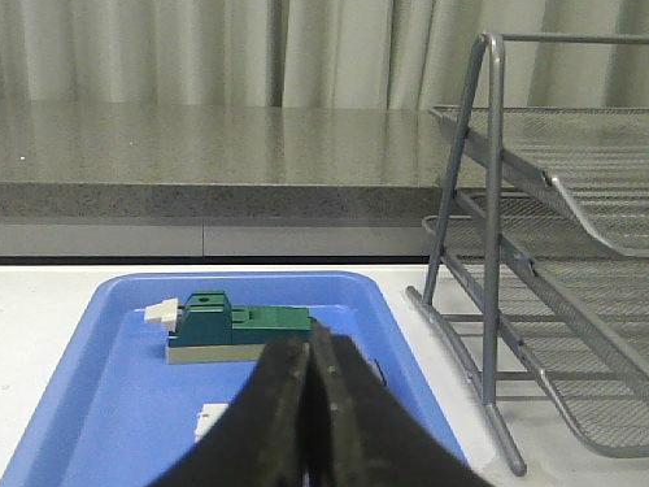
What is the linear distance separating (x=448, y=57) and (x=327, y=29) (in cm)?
25.0

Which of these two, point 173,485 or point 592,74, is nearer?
point 173,485

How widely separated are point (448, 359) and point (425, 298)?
0.242ft

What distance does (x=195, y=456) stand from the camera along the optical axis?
7.6cm

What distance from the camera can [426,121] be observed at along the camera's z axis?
3.834 feet

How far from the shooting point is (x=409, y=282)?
2.290 feet

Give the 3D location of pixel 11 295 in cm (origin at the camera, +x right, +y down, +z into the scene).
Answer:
(-31.1, 5.1, 62.8)

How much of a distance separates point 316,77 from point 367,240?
2.117ft

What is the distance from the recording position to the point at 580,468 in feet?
1.409

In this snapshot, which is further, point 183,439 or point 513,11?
point 513,11

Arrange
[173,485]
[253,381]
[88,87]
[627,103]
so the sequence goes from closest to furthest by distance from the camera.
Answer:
[173,485] < [253,381] < [88,87] < [627,103]

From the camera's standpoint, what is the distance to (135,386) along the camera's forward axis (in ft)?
1.591

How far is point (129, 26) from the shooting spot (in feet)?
3.949

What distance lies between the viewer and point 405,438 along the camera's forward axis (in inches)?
3.13

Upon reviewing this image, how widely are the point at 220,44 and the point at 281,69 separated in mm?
129

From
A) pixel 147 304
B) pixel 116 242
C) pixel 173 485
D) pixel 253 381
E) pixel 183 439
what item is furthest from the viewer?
pixel 116 242

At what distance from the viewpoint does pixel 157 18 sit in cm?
122.4

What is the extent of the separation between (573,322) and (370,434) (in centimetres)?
32.0

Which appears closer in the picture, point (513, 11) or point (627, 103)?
point (513, 11)

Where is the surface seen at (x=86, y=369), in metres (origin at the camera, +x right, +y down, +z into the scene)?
(-0.177, 0.093, 0.472)

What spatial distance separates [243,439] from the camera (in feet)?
0.263

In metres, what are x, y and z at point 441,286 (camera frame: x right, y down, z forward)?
(0.125, 0.045, 0.681)

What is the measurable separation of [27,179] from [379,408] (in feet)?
2.245
